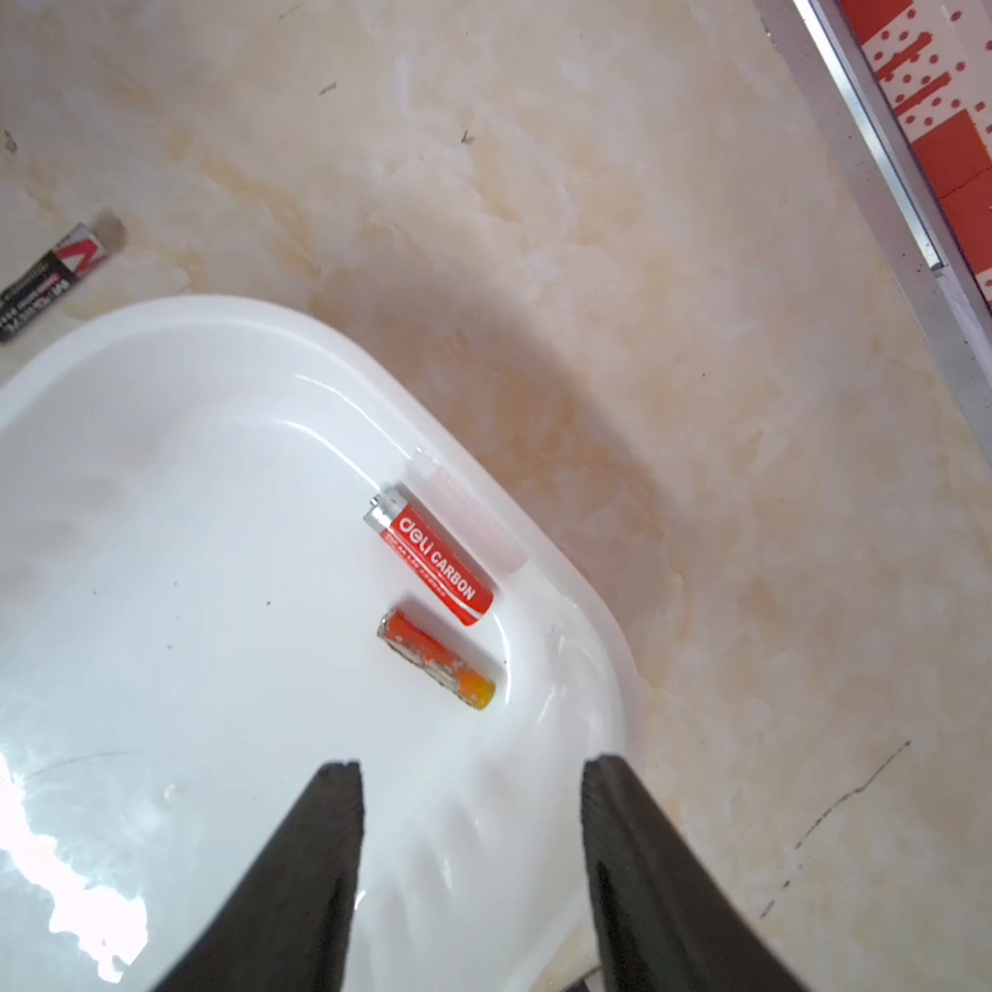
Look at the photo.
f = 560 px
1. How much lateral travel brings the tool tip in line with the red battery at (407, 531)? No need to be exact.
Left: 0.02 meters.
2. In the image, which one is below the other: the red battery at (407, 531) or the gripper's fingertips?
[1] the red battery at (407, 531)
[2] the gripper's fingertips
2
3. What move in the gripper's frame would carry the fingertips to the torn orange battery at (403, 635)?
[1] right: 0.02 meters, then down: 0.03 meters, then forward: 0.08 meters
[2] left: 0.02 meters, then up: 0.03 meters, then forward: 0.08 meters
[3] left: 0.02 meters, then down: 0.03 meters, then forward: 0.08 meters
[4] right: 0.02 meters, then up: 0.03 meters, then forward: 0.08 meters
3
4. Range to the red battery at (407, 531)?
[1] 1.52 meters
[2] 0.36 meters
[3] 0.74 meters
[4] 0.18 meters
4
